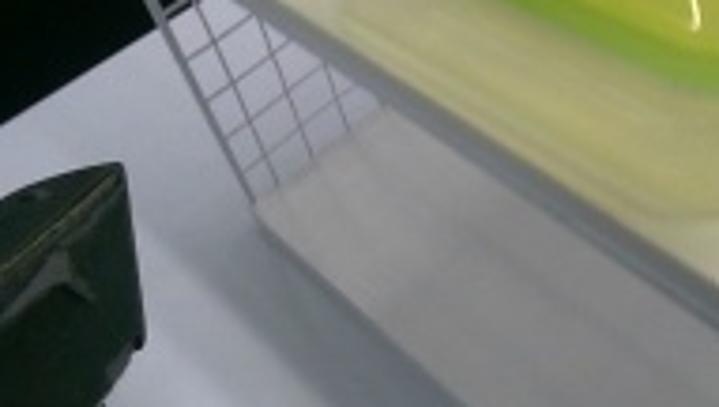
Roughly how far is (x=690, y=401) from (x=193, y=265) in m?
0.255

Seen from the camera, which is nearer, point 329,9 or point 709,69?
point 709,69

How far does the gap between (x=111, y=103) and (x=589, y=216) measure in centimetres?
43.8

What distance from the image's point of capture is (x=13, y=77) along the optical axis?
3.365 feet

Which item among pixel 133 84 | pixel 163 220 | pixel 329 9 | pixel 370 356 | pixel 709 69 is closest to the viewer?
pixel 709 69

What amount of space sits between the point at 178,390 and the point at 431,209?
0.146 m

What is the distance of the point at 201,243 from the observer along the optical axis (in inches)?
17.83

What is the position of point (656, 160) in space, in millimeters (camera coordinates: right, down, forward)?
(62, -9, 163)

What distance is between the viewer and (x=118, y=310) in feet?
0.295

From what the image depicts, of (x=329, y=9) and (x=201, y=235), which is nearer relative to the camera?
(x=329, y=9)

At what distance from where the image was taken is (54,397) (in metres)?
0.079

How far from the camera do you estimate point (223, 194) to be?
1.545 ft

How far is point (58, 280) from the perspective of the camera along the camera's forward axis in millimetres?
79

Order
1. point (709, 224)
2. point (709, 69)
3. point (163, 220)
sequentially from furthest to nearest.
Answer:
point (163, 220)
point (709, 224)
point (709, 69)

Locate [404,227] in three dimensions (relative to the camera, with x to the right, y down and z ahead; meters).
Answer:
(0.023, 0.012, 0.406)

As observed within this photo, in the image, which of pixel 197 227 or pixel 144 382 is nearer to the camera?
pixel 144 382

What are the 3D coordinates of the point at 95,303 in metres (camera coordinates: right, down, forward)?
(-0.026, 0.010, 0.085)

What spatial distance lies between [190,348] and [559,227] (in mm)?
187

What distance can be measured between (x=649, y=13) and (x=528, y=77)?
0.064 meters

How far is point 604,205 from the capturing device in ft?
0.523

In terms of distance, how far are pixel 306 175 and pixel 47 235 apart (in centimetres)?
36.6

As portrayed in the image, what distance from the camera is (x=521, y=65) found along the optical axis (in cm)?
18.9

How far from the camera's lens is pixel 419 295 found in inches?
14.94
